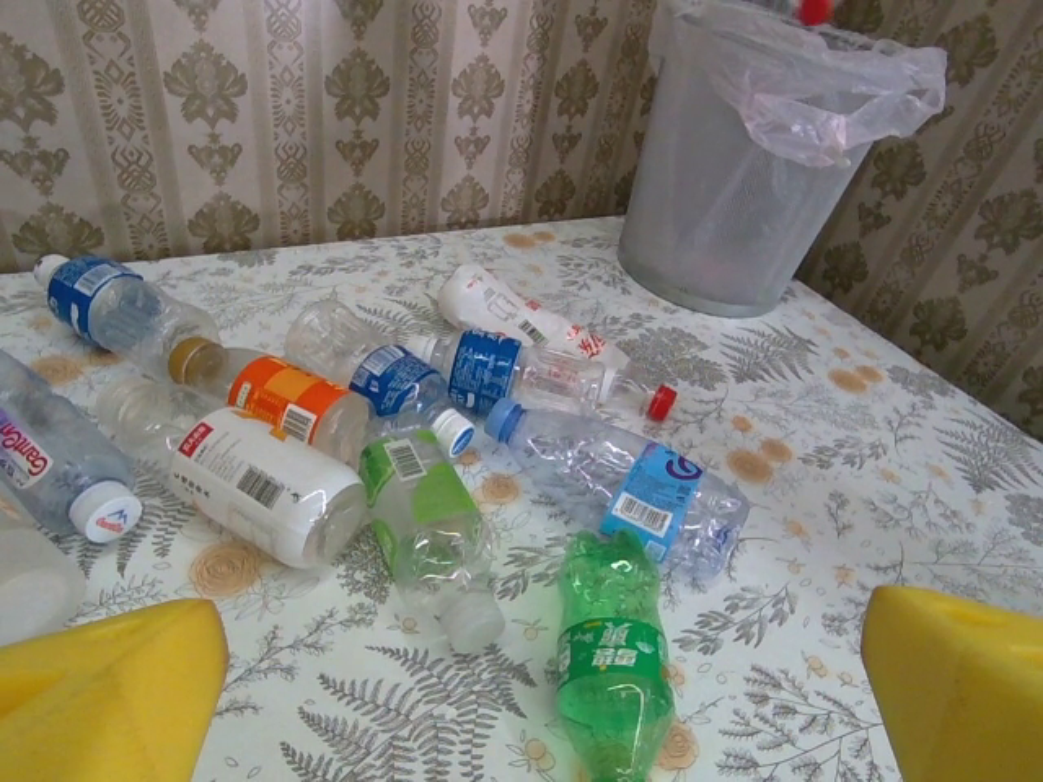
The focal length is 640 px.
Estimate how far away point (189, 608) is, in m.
0.087
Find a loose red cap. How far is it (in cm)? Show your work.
Pixel: (659, 401)
Edges: (653, 421), (670, 386)
Apparent size = sqrt((670 - 653)^2 + (421 - 386)^2) = 39 px
Real size: about 3.4 cm
Distance = focal length * real size / apparent size = 640 * 3.4 / 39 = 55.8 cm
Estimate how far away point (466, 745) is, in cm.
33.0
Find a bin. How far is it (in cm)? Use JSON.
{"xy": [734, 180], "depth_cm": 63.4}
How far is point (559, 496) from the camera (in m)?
0.476
